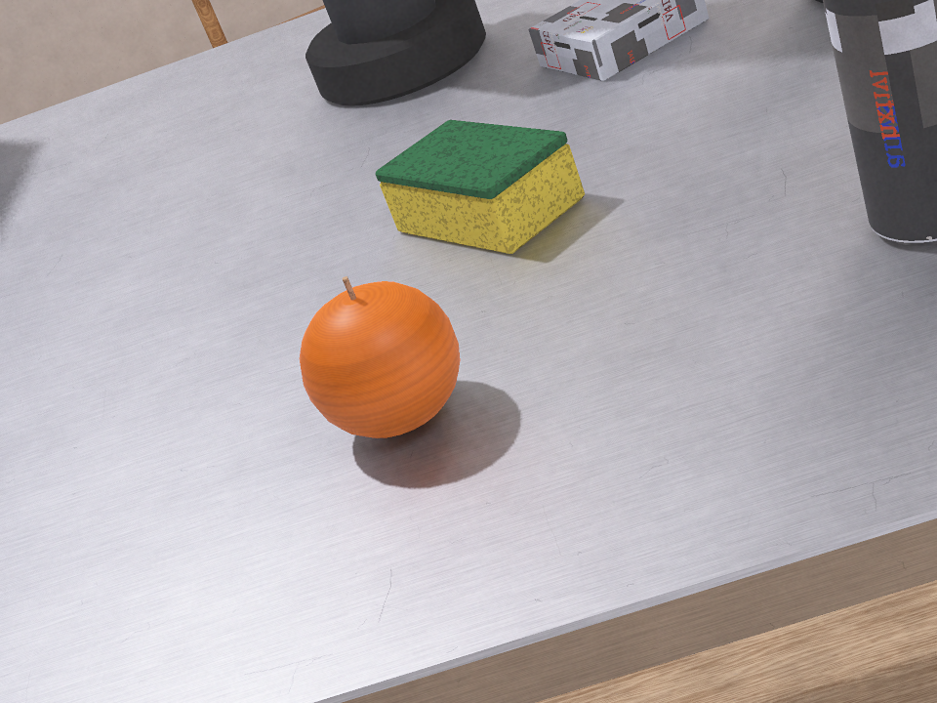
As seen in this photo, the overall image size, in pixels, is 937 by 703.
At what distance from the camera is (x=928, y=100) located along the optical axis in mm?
559

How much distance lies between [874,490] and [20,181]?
777 mm

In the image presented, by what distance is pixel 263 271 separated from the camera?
794mm

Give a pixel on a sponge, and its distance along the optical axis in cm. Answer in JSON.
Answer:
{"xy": [481, 185], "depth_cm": 70.1}

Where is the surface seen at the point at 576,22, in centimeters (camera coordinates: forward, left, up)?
(88.4, -6.7, 20.4)

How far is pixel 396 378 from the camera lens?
1.879ft

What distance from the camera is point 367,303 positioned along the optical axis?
22.97 inches

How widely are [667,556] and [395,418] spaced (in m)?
0.14

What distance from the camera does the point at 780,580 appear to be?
475mm

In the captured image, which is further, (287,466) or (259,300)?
(259,300)

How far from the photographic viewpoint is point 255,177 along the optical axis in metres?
0.92

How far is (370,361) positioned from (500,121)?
1.086 feet

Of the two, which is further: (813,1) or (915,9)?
(813,1)

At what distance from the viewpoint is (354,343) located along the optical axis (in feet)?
1.88

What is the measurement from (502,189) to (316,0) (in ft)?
11.93

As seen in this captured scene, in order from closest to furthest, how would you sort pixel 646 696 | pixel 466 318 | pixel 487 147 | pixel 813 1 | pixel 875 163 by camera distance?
1. pixel 875 163
2. pixel 466 318
3. pixel 487 147
4. pixel 813 1
5. pixel 646 696

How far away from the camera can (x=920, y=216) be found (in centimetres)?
58.7

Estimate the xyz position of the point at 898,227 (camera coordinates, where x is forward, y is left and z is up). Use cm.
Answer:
(59.6, -18.0, 5.2)
